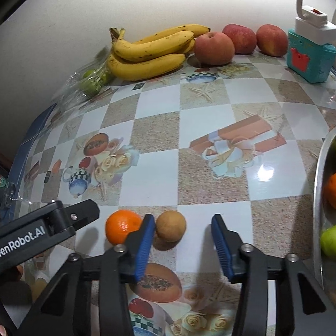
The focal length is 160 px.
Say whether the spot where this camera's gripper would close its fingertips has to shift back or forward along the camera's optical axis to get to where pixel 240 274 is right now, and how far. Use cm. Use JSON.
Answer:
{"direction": "back", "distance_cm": 7.0}

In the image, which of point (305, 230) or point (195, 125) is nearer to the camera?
point (305, 230)

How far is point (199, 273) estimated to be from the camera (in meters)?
0.11

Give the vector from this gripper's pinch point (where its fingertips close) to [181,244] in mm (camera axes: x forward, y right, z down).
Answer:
(1, -1, 22)

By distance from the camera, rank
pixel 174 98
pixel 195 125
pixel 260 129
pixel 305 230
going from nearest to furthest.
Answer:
1. pixel 305 230
2. pixel 260 129
3. pixel 195 125
4. pixel 174 98

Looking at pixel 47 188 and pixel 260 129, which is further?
pixel 47 188

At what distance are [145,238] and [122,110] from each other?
213mm

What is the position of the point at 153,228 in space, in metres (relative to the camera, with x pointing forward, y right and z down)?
(0.111, -0.012, 0.045)

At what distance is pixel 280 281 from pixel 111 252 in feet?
0.29

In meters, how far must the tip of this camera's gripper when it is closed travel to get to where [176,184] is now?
0.04

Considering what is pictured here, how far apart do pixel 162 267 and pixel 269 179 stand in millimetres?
128

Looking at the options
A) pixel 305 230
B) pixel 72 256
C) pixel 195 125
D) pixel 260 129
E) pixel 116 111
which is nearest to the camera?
pixel 72 256

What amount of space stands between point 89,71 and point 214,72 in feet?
1.16

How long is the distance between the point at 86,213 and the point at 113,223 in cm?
2.4

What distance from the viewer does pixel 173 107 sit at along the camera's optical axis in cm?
20.5

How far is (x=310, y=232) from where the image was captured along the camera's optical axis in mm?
89

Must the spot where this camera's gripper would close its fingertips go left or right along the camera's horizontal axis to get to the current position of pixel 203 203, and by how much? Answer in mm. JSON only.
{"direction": "right", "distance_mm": 19}

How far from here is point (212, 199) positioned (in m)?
0.14

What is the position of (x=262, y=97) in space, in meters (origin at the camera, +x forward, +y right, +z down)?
(0.169, 0.124, -0.098)

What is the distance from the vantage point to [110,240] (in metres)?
0.12

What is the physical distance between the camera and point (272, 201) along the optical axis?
4.58 inches

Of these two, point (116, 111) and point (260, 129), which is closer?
point (260, 129)

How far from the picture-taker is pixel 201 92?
0.667 ft

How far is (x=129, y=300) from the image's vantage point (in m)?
0.11

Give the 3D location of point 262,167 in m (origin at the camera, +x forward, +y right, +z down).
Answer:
(0.133, 0.090, -0.001)

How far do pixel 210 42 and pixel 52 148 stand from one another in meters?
0.37

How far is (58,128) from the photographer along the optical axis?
31.1 cm
